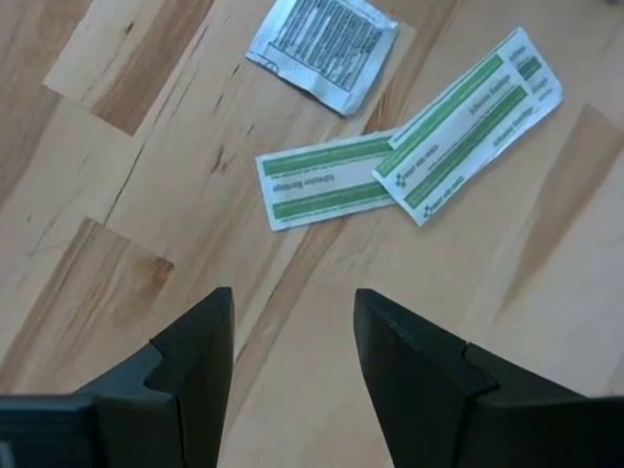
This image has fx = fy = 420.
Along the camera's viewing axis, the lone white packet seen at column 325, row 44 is 0.192m out.
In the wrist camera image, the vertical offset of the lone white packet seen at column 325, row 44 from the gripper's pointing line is 0.073m up.
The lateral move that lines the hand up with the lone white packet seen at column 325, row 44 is 0.019m to the right.
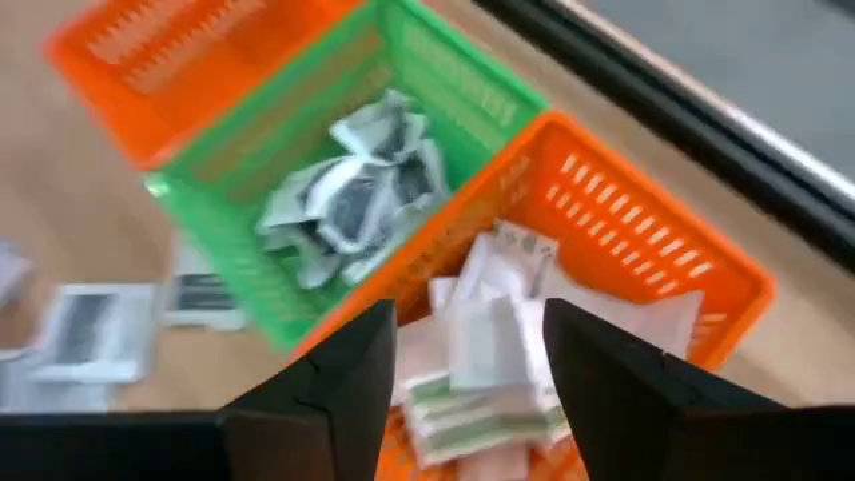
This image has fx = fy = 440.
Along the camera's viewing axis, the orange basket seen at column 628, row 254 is 0.206m out.
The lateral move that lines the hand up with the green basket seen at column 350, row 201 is 0.054m to the left.
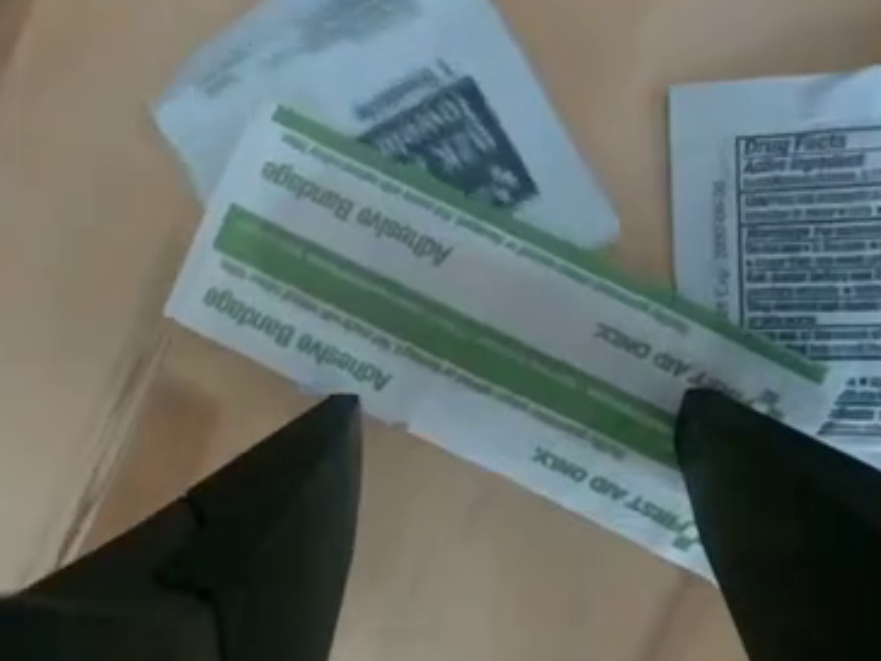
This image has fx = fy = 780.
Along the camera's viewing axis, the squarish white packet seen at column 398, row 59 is 0.112m out.
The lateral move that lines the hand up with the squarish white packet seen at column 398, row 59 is 0.020m to the left.
